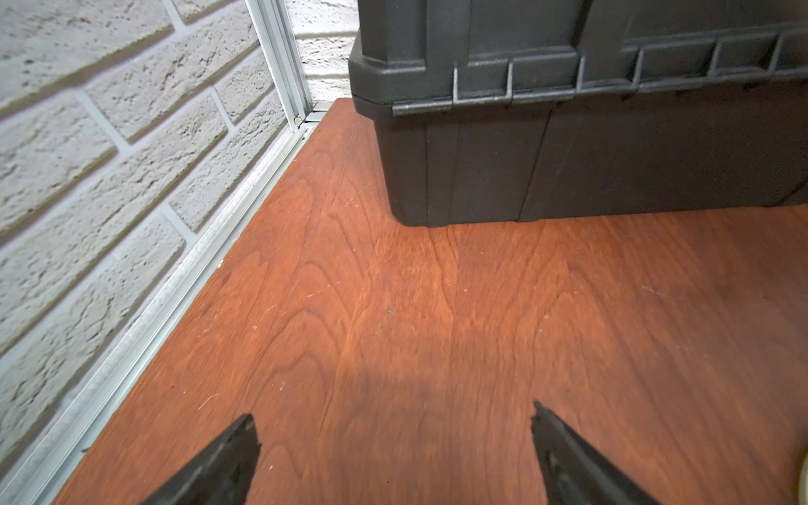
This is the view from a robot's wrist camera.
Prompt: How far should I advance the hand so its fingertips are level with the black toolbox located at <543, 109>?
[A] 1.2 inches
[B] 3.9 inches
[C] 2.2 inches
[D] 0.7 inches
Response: B

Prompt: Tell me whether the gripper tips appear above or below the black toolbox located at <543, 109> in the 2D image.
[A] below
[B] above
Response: A

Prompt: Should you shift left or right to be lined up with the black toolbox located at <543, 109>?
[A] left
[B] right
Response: B

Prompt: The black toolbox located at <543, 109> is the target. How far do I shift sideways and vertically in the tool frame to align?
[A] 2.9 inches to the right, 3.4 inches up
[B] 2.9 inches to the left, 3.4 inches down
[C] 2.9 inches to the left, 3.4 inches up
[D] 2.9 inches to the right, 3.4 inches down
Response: A

